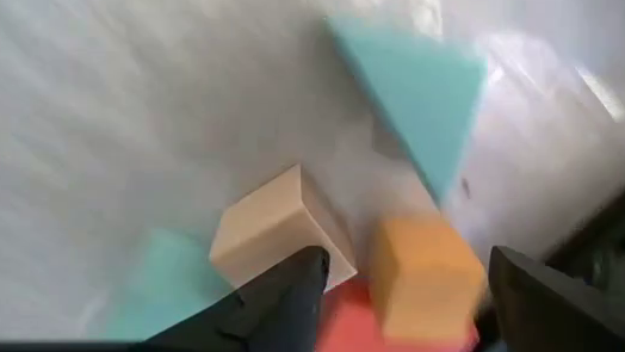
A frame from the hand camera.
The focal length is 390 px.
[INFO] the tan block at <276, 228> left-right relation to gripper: left
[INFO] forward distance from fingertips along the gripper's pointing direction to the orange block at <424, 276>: 6mm
